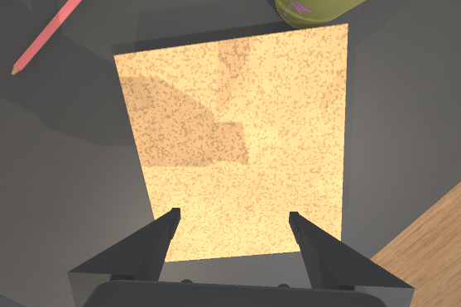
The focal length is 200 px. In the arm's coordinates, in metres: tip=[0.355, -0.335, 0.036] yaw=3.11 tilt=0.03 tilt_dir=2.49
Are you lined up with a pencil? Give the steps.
Pencil: pixel (56, 21)
Going straight down, the gripper lands at: (232, 174)
Offset right in the picture ≈ -0.174 m
Offset up in the picture ≈ 0.144 m
Picture right, in the arm's axes = (cos(yaw), sin(yaw)) = (cos(3.11), sin(3.11)) = (-1.000, 0.032)
Picture up, in the arm's axes = (-sin(yaw), cos(yaw)) = (-0.032, -1.000)
Move = offset right × picture right + offset up × picture up = -0.174 × (-1.000, 0.032) + 0.144 × (-0.032, -1.000) = (0.169, -0.150) m
New position = tip + move = (0.355, -0.335) + (0.169, -0.150) = (0.524, -0.485) m
Length of the move = √(0.169² + (-0.150)²) = 0.226 m
Lined up (within 0.02 m)? 0.226 ≥ 0.02, so no
